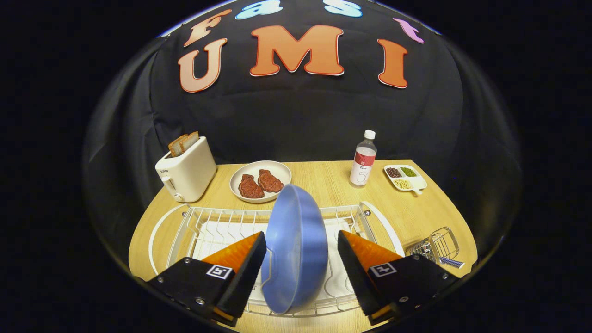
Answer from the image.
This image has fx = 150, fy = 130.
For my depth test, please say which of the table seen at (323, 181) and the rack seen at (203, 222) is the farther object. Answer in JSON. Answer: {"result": "table"}
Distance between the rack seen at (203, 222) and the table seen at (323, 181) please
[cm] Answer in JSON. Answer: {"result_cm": 39.0}
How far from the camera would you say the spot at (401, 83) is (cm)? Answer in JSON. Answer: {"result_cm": 42.3}
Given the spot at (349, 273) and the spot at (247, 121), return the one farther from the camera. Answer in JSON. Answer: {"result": "spot at (247, 121)"}
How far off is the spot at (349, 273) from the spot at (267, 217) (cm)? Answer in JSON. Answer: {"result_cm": 29.6}
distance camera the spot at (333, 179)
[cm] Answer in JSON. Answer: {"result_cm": 49.5}
